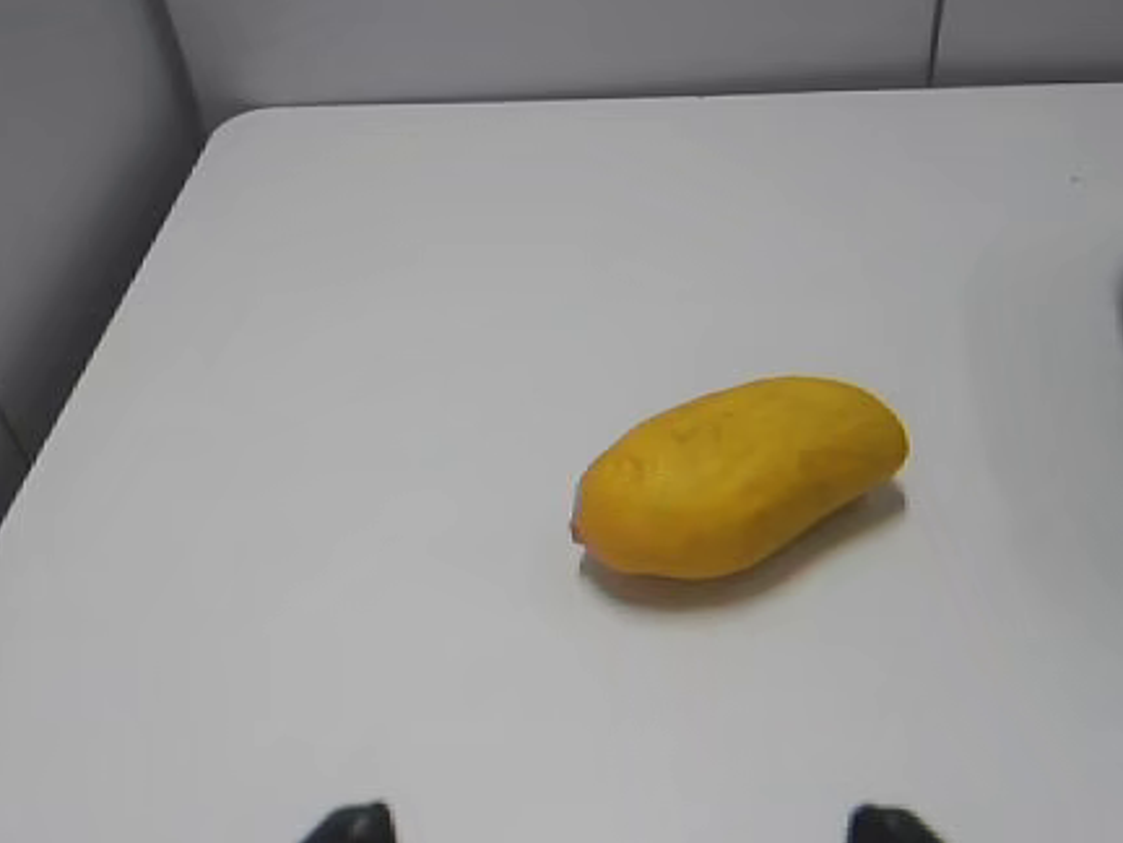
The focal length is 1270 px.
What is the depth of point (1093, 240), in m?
0.549
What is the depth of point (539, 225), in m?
0.581
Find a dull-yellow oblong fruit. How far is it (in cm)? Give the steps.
Pixel: (718, 480)
Opposite edges: (598, 559), (860, 389)
Apparent size = √((860 - 598)² + (559 - 389)²) = 312 px
Physical size ≈ 10.3 cm
Distance = focal length · physical size / apparent size = 1270 · 10.3 / 312 = 41.9 cm
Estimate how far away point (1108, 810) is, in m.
0.362
